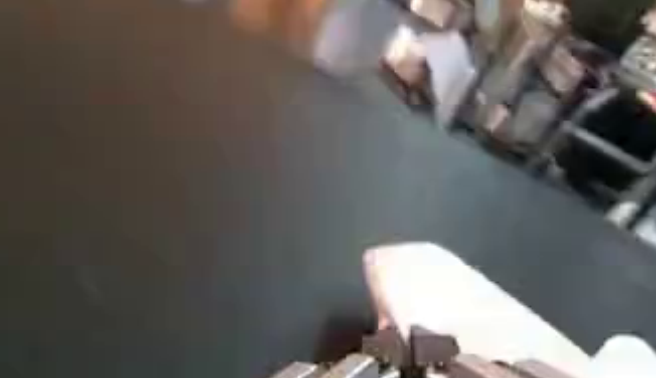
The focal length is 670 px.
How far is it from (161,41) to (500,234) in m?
0.272

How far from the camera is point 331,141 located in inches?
17.98

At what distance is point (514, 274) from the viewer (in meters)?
0.417

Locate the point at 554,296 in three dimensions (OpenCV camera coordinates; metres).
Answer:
(0.147, 0.069, 0.419)

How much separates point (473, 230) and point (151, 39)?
0.255 meters

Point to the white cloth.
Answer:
(540,342)

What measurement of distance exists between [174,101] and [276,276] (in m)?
0.149

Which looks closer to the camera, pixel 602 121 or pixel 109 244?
pixel 109 244

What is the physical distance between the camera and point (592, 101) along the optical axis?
2188 millimetres

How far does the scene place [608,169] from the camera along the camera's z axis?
4.030 metres

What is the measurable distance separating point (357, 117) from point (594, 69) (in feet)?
6.544

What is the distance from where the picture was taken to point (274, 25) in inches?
42.11

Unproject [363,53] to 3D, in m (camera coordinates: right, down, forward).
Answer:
(0.231, -0.857, 4.180)

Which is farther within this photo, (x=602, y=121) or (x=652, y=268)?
(x=602, y=121)

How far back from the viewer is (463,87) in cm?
338.3

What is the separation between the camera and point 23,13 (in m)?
0.398

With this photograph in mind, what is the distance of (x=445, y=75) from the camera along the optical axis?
328.7 cm

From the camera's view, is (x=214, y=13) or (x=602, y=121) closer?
(x=214, y=13)
